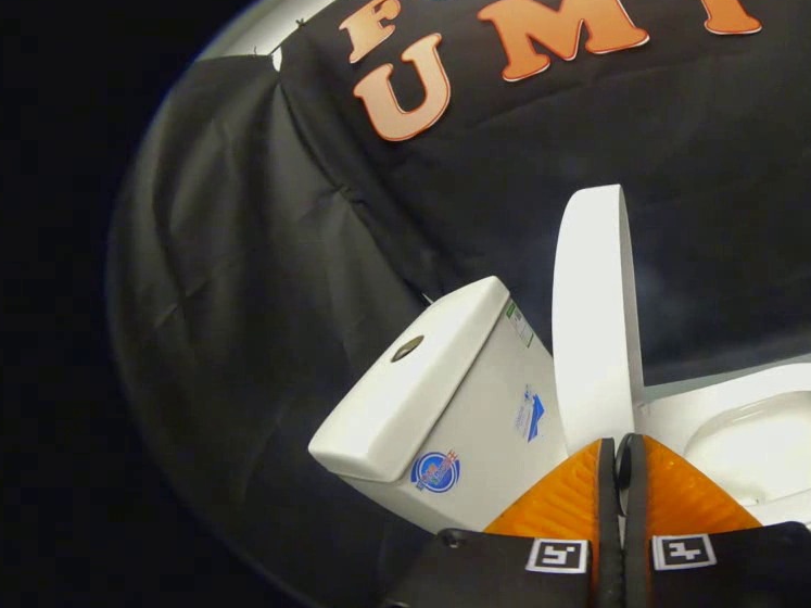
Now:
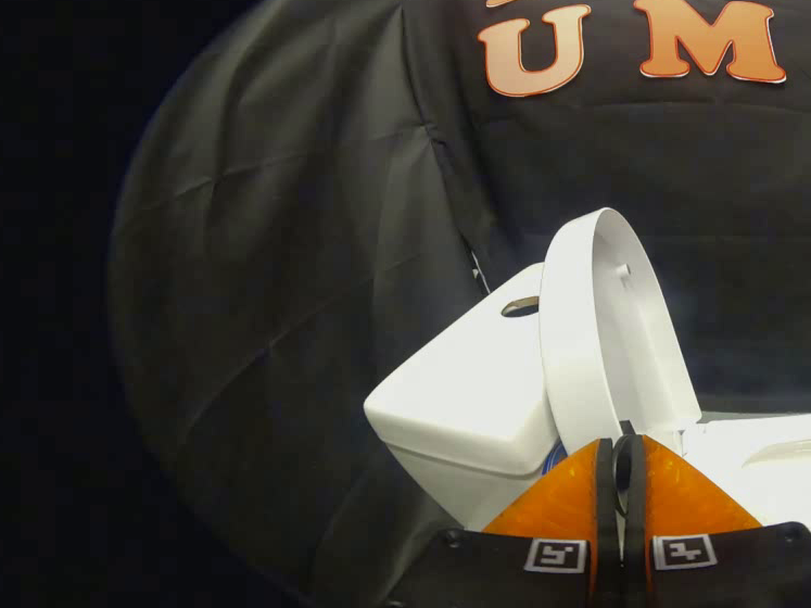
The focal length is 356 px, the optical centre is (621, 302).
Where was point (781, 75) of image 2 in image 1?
[643, 36]
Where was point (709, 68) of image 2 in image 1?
[569, 53]
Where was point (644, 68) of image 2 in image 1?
[506, 75]
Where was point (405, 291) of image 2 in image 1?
[377, 343]
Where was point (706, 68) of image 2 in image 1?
[566, 54]
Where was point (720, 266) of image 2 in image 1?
[651, 238]
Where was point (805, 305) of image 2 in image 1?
[753, 253]
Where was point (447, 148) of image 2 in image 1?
[367, 203]
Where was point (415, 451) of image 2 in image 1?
[360, 480]
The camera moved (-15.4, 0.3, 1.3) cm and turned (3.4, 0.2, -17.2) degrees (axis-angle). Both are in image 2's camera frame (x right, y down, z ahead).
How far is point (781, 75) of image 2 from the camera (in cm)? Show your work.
Match in image 1: (643, 36)
Lens distortion: too large to triangulate
Depth by eye ~ 69.6 cm
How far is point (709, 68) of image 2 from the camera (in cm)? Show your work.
Match in image 1: (569, 53)
Lens distortion: too large to triangulate
Depth by eye ~ 72.1 cm
